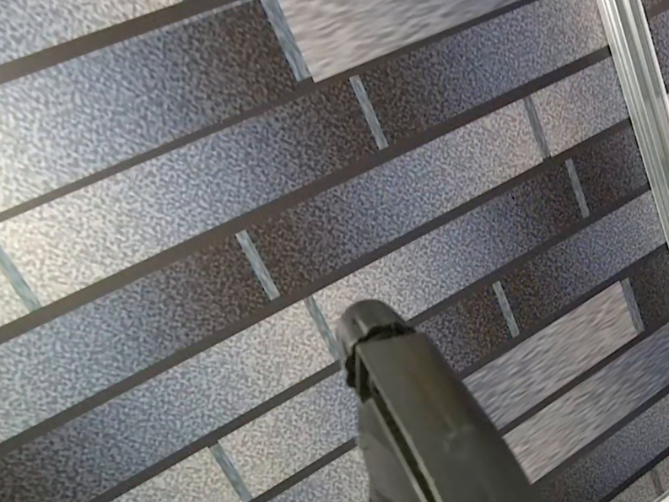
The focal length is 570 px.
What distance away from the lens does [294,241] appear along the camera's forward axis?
2.065 feet

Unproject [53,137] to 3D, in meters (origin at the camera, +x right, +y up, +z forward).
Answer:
(-0.231, 0.086, 0.597)

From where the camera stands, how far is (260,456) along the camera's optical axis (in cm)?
62.7

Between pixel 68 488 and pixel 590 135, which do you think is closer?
pixel 68 488

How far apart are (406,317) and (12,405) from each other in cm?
37.5

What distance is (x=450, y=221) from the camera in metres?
0.657

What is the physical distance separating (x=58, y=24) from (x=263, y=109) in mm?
169

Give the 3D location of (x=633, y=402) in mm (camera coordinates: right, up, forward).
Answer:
(416, -194, 704)

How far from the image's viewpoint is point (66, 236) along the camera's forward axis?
1.966ft

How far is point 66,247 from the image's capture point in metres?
0.599

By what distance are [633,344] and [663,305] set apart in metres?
0.069

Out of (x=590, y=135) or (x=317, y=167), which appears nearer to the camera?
(x=317, y=167)

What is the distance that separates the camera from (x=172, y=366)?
0.614m

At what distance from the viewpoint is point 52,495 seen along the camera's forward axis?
0.601m

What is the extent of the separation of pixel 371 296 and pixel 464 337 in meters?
0.122

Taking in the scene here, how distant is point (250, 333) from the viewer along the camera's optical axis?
0.624 meters

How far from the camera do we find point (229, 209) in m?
0.619

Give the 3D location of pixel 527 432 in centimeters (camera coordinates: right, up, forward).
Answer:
(24.7, -21.6, 67.8)

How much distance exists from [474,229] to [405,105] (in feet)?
0.483

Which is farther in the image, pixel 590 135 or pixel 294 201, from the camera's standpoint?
pixel 590 135

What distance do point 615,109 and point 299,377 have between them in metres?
0.497
